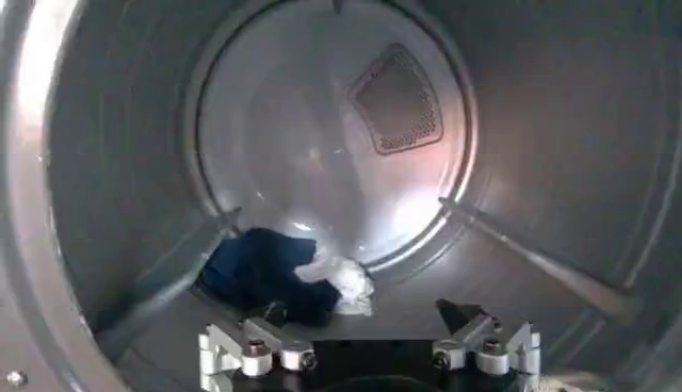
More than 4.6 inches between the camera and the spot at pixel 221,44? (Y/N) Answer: N.
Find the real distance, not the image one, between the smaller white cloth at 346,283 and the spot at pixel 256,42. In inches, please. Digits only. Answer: 1.6
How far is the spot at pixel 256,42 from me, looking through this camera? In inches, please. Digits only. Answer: 2.1
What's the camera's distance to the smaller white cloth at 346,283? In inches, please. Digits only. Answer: 2.2
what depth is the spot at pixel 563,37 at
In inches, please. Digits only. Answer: 1.5
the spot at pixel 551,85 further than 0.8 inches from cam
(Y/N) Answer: Y.
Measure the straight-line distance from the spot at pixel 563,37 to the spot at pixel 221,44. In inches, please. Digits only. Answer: 1.7
